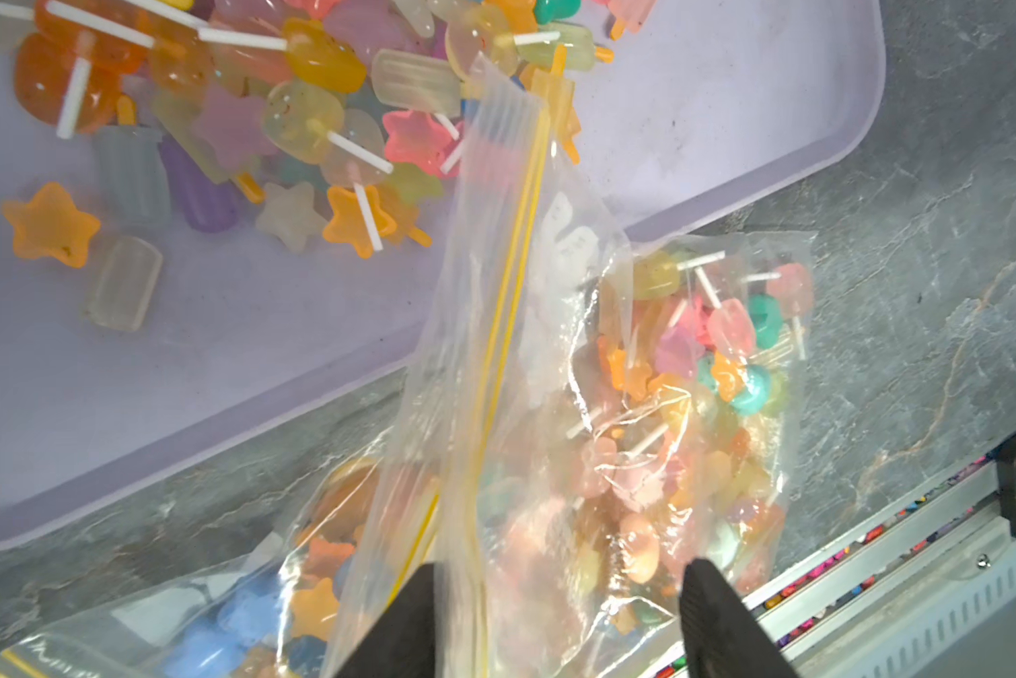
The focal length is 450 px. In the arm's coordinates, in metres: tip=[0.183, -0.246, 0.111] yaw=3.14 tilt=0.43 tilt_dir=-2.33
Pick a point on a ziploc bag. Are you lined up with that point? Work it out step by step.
Ziploc bag: at (194, 662)
Where the gripper would land: (485, 430)
Gap right in the image ≈ -0.104 m
Gap up in the image ≈ -0.064 m
Image right, in the arm's axes = (cos(yaw), sin(yaw)) = (cos(3.14), sin(3.14)) = (-1.000, 0.002)
Image up, in the arm's axes = (-sin(yaw), cos(yaw)) = (-0.002, -1.000)
Move = gap right × image right + gap up × image up = -0.104 × (-1.000, 0.002) + (-0.064) × (-0.002, -1.000) = (0.104, 0.064) m
Goal = tip + move = (0.183, -0.246) + (0.104, 0.064) = (0.287, -0.182) m
Length of the move = √(0.104² + 0.064²) = 0.122 m
Lined up (within 0.02 m)? 0.122 ≥ 0.02, so no
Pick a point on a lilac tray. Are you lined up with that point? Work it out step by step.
Lilac tray: at (55, 413)
Where the gripper would land: (485, 430)
Gap right in the image ≈ -0.134 m
Gap up in the image ≈ 0.021 m
Image right, in the arm's axes = (cos(yaw), sin(yaw)) = (cos(3.14), sin(3.14)) = (-1.000, 0.002)
Image up, in the arm's axes = (-sin(yaw), cos(yaw)) = (-0.002, -1.000)
Move = gap right × image right + gap up × image up = -0.134 × (-1.000, 0.002) + 0.021 × (-0.002, -1.000) = (0.134, -0.021) m
Goal = tip + move = (0.183, -0.246) + (0.134, -0.021) = (0.317, -0.267) m
Length of the move = √(0.134² + (-0.021)²) = 0.136 m
Lined up (within 0.02 m)? 0.136 ≥ 0.02, so no
